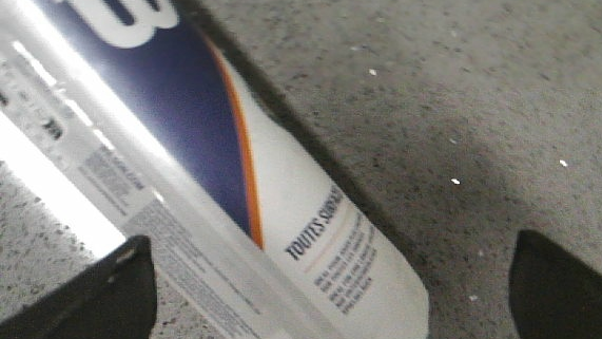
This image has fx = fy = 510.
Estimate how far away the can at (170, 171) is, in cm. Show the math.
Actual size ~ 6.5 cm
Edges: (111, 223), (254, 100)
Size in pixels = sqrt((254 - 111)**2 + (223 - 100)**2) = 189 px
Distance = focal length * actual size / size in pixels = 510 * 6.5 / 189 = 17.5 cm
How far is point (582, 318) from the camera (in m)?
0.09
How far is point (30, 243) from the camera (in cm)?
22.9
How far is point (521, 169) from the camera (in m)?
0.29
